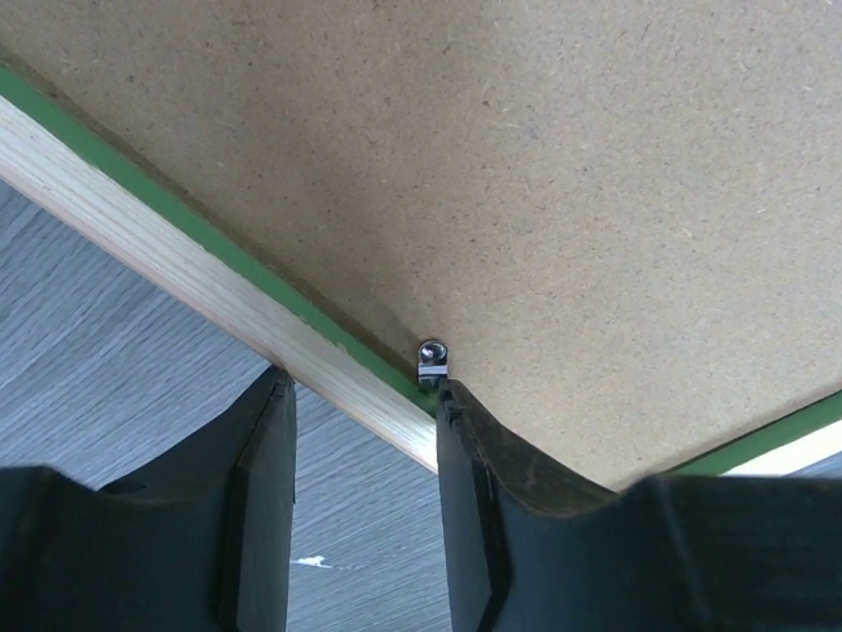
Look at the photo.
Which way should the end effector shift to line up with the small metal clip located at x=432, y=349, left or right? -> right
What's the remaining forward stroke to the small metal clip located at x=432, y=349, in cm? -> 0.9 cm
